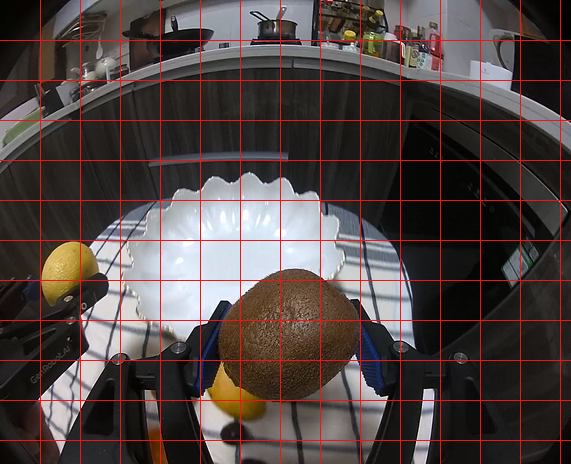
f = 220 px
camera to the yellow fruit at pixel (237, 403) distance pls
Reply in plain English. That's 157 millimeters.
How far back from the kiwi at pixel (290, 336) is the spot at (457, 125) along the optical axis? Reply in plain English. Roughly 265 millimeters.
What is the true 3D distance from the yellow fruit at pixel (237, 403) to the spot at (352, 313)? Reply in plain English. Somewhere around 156 millimeters.
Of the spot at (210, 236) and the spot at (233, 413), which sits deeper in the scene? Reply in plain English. The spot at (210, 236).
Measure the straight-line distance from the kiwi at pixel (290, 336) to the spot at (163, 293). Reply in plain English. Around 241 millimeters.
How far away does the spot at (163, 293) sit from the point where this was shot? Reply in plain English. Roughly 247 millimeters.
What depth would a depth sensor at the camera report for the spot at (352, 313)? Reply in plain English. It's 81 millimeters away.
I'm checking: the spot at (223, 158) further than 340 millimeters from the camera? Yes
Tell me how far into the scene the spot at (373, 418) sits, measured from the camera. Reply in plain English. I'd say 164 millimeters.
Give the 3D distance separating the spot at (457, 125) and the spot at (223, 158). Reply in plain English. approx 733 millimeters
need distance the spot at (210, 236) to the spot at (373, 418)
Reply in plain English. The distance is about 336 millimeters.
